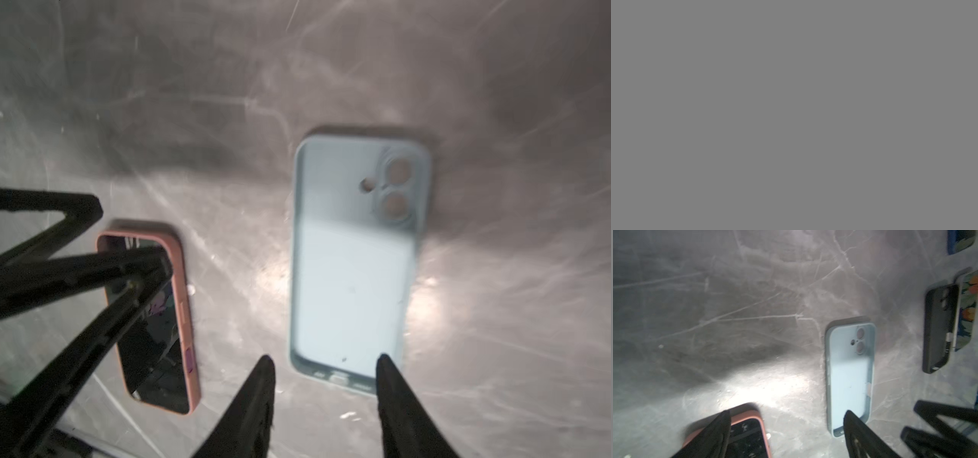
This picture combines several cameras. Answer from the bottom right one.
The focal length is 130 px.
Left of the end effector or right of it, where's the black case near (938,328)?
Right.
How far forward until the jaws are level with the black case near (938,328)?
6.2 in.
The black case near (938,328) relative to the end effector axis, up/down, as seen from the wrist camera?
0.3 in up.
